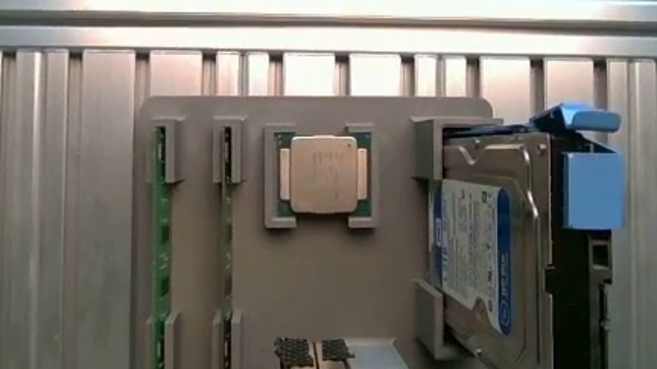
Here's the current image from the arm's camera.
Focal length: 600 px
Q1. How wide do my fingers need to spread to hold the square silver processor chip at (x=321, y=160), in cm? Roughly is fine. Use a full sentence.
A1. To fit around the square silver processor chip at (x=321, y=160), the fingers should spread 4 centimeters.

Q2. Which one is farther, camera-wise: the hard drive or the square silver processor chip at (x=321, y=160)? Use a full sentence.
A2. Of the hard drive and the square silver processor chip at (x=321, y=160), the more distant from the viewpoint is the square silver processor chip.

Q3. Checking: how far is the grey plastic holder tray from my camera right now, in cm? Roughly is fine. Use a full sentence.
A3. In this image, the depth of the grey plastic holder tray is roughly 35 centimeters.

